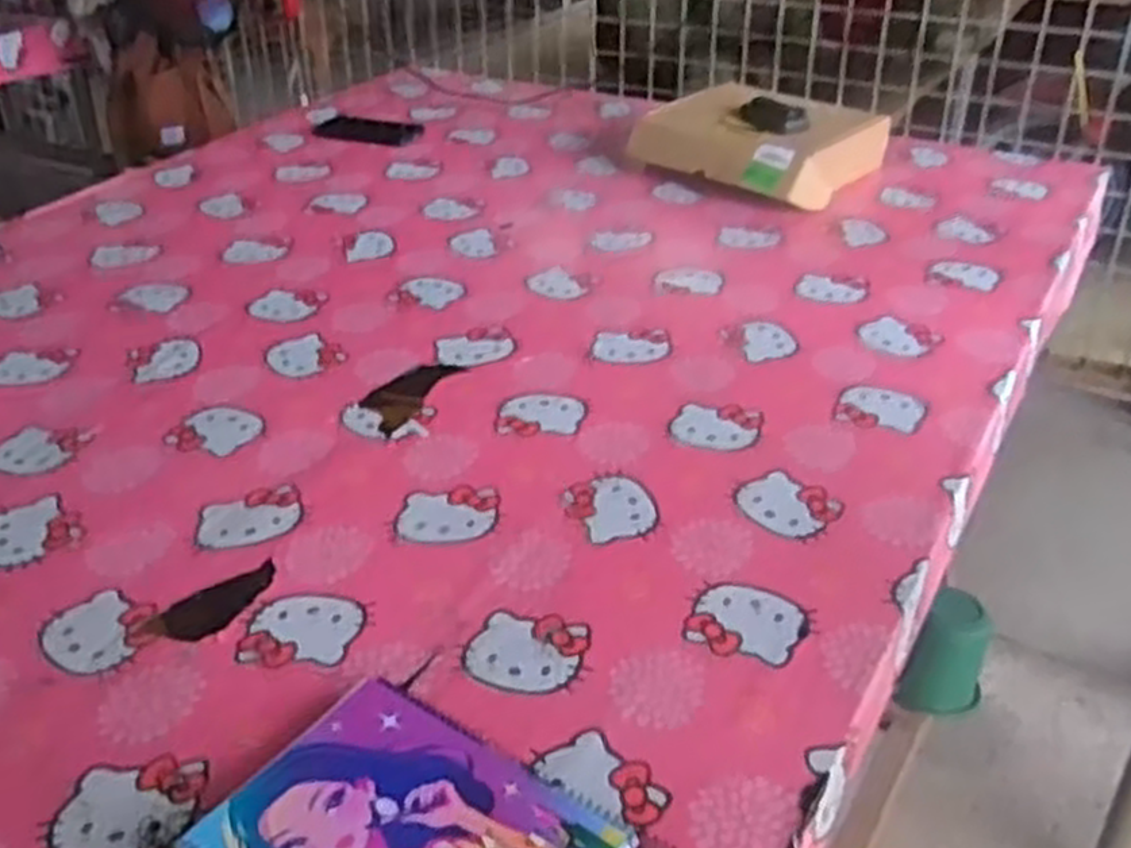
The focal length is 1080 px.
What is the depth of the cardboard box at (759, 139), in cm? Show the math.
Edges: (642, 116), (879, 169)
Actual size ≈ 32.4 cm
Apparent size = √((879 − 642)² + (169 − 116)²) = 243 px
Depth = focal length × actual size / apparent size = 1080 × 32.4 / 243 = 144.0 cm
